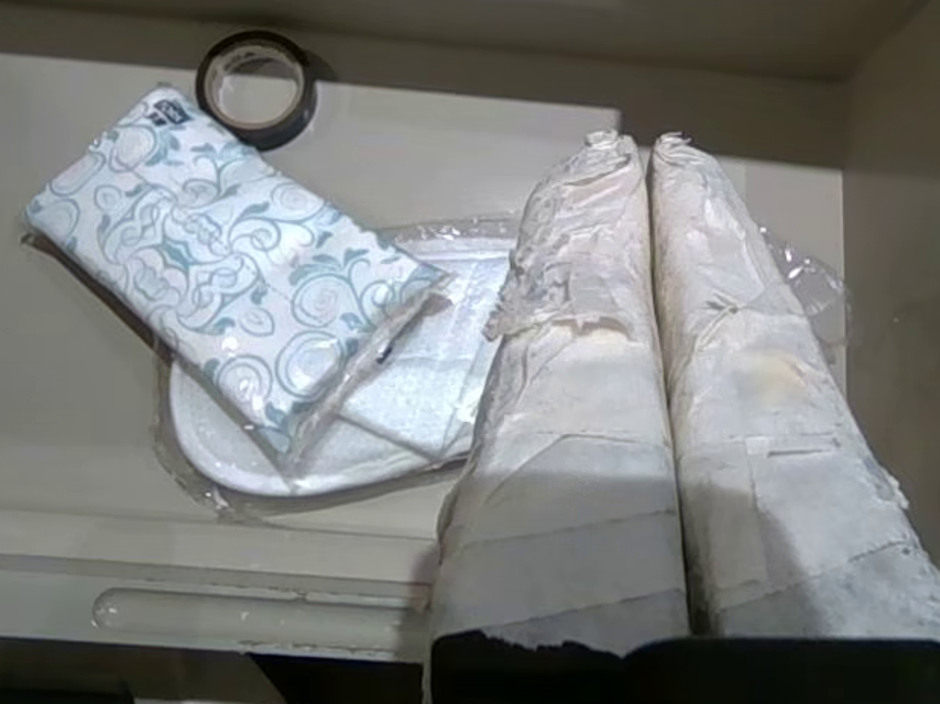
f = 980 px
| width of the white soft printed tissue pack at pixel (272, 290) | 3.7 in |
